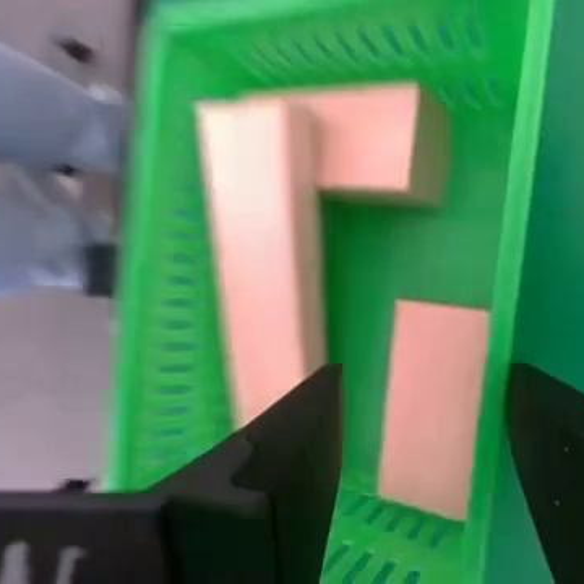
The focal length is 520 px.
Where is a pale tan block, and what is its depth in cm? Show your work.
Pixel: (255, 135)
Opposite edges: (215, 264), (318, 252)
Size in the image = √((318 − 215)² + (264 − 252)²) = 104 px
Actual size ≈ 3.3 cm
Depth = focal length × actual size ÷ size in the image = 520 × 3.3 ÷ 104 = 16.5 cm
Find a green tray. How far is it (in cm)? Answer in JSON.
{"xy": [226, 47], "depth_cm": 15.4}
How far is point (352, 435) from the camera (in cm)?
19.1
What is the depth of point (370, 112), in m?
0.149
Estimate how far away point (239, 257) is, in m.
0.159
